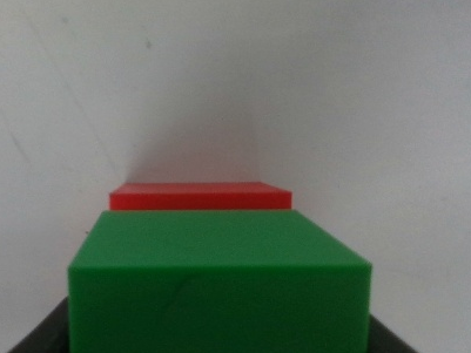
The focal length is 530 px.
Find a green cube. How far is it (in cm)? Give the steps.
Position in the image: (220, 316)
Opposite edges: (69, 312), (368, 312)
Apparent size = 368 − 69 = 299 px
True size ≈ 5.5 cm
Distance from the camera = focal length × true size ÷ apparent size = 530 × 5.5 ÷ 299 = 9.7 cm
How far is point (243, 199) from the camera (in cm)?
17.7
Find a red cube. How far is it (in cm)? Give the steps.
Position in the image: (200, 197)
Opposite edges: (109, 196), (291, 196)
Apparent size = 291 − 109 = 182 px
True size ≈ 6.2 cm
Distance from the camera = focal length × true size ÷ apparent size = 530 × 6.2 ÷ 182 = 18.1 cm
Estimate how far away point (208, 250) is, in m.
0.109
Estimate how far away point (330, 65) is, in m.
0.190
